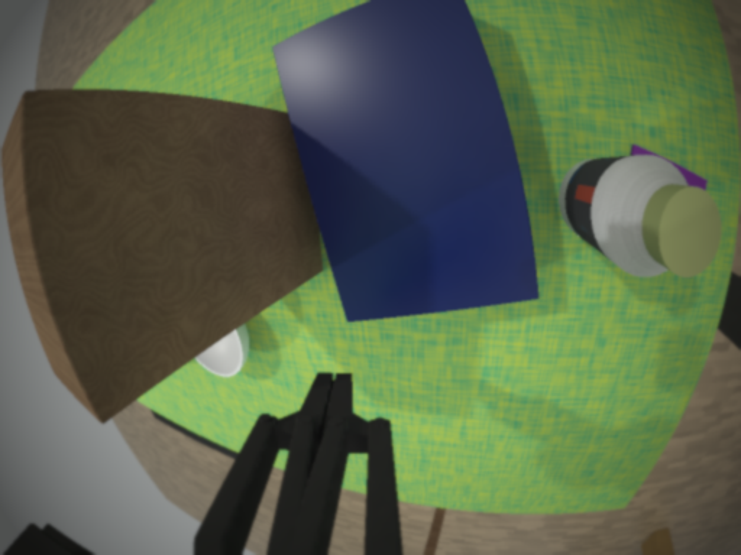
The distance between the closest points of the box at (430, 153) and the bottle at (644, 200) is 26mm.
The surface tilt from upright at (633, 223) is 30°.
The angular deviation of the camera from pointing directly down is 27°.
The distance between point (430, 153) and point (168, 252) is 123mm.
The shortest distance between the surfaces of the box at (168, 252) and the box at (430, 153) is 9mm.
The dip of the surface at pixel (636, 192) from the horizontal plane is 59°.
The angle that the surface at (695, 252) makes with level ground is 0°.
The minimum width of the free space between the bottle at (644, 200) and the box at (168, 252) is 161mm.
